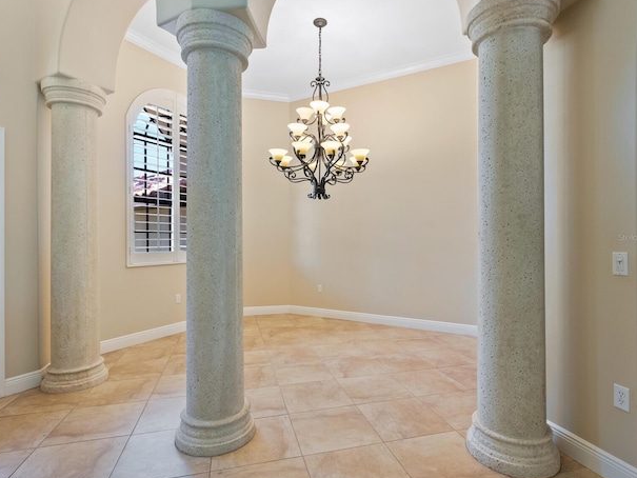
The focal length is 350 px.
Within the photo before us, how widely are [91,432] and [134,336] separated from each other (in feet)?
6.49

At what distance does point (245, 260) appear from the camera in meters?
5.61

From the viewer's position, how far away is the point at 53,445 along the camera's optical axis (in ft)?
7.17

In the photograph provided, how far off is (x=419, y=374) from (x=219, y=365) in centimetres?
202

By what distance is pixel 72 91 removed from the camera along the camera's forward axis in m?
2.98

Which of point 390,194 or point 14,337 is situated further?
point 390,194

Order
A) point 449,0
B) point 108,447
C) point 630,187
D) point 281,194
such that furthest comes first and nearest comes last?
point 281,194
point 449,0
point 108,447
point 630,187

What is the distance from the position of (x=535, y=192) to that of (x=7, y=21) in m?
4.16

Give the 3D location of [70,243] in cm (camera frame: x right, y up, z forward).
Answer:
(-211, -4, 300)

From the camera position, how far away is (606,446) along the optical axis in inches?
73.1

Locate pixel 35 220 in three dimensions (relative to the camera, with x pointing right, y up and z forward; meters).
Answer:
(-2.44, 0.16, 3.05)

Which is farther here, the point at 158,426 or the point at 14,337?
the point at 14,337

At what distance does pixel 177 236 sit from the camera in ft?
15.3

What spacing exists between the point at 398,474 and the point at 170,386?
2059mm

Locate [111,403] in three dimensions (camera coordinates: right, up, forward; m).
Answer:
(-1.60, -1.27, 2.74)

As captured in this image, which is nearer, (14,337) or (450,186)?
(14,337)

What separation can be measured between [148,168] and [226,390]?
3265 millimetres

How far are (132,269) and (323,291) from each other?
8.87 ft

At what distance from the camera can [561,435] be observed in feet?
6.86

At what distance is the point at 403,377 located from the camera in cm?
322

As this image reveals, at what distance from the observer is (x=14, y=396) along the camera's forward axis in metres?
2.87

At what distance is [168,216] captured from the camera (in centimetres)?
458

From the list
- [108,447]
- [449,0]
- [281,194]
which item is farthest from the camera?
[281,194]
